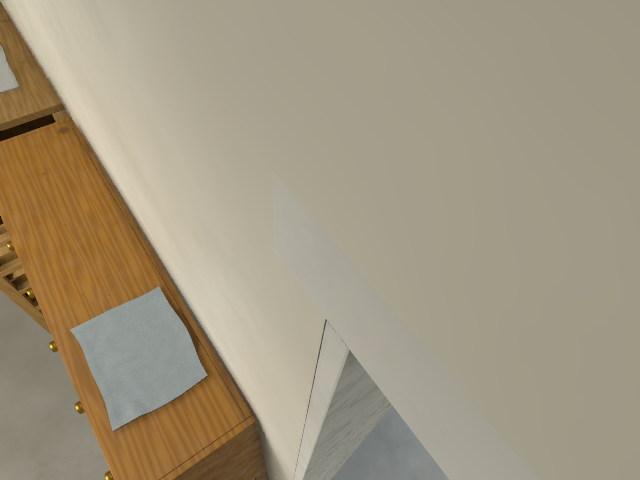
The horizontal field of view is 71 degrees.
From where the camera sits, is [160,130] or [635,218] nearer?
[635,218]

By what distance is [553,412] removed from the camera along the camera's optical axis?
0.111 metres

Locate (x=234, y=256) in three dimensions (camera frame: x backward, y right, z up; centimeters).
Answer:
(-33.9, -6.5, -1.2)

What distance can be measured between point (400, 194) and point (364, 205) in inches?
0.81

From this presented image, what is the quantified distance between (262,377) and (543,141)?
498 millimetres

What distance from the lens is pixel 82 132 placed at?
1.259 m

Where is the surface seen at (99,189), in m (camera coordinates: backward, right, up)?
(-1.135, -0.559, 0.128)

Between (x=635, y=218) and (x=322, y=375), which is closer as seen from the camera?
(x=635, y=218)

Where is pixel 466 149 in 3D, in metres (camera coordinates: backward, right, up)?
(-0.094, 0.031, 0.019)

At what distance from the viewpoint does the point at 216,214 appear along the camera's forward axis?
1.057 ft

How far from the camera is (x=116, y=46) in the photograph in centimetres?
33.6

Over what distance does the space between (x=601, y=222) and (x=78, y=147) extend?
1353 millimetres

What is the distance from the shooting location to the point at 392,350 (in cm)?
17.5

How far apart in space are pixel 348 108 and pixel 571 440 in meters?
0.102

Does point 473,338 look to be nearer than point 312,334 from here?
Yes

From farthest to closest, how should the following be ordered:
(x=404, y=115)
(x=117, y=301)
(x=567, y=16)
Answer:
1. (x=117, y=301)
2. (x=404, y=115)
3. (x=567, y=16)

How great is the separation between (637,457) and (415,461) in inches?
87.93

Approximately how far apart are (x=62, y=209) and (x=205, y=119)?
1028 mm

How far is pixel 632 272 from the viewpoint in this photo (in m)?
0.076

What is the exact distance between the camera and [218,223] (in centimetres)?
33.1

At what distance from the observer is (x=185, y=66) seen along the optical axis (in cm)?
22.2

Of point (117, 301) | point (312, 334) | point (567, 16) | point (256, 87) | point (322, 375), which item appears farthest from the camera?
point (117, 301)

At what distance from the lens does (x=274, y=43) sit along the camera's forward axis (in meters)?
0.139
